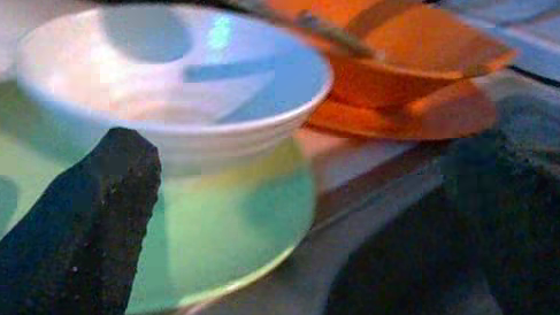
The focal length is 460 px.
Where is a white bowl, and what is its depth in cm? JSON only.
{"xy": [217, 85], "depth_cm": 30.7}
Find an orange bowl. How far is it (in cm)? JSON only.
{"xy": [431, 50], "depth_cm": 41.2}
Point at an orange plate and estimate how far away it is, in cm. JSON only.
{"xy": [457, 110], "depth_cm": 36.9}
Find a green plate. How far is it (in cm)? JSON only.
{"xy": [240, 223], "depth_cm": 23.4}
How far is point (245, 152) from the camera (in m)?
0.219
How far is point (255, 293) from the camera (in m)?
0.212
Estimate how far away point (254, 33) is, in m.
0.305
